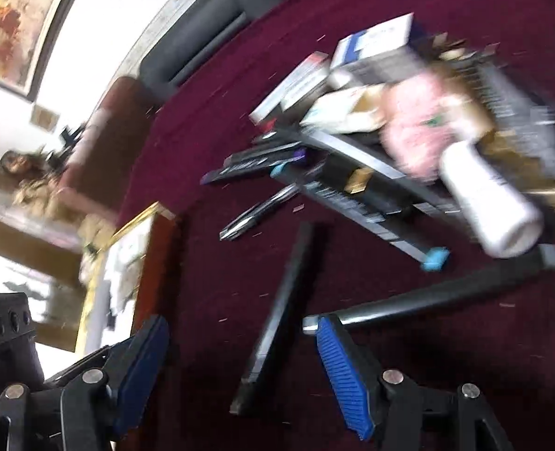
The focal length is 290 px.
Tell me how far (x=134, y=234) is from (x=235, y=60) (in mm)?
361

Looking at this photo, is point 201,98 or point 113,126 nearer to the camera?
point 201,98

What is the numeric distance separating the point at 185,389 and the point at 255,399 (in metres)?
0.092

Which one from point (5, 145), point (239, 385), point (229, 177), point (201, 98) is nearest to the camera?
point (239, 385)

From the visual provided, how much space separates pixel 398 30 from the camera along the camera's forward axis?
0.149 meters

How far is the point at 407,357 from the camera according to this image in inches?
4.84

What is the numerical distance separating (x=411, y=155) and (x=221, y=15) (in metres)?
1.392

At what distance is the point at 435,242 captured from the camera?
5.46 inches

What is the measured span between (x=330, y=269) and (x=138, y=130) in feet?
5.978

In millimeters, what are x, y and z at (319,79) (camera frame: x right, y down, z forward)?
(38, -120, 215)

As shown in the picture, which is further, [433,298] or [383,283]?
[383,283]

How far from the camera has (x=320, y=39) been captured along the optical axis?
302mm

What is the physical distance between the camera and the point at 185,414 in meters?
0.203

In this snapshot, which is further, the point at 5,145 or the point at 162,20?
the point at 5,145

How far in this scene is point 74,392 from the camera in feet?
0.172

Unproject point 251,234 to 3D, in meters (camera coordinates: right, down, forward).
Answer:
(-0.022, 0.007, 0.244)

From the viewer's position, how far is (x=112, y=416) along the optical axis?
5.3 cm

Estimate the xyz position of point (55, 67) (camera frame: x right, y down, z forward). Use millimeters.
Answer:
(-1456, -1145, 1302)

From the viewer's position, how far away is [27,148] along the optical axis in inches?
71.29

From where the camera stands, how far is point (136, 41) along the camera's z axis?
1335 millimetres

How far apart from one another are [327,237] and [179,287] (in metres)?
0.178

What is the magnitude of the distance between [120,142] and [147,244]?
1516 mm

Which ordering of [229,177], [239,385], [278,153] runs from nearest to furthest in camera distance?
1. [239,385]
2. [278,153]
3. [229,177]
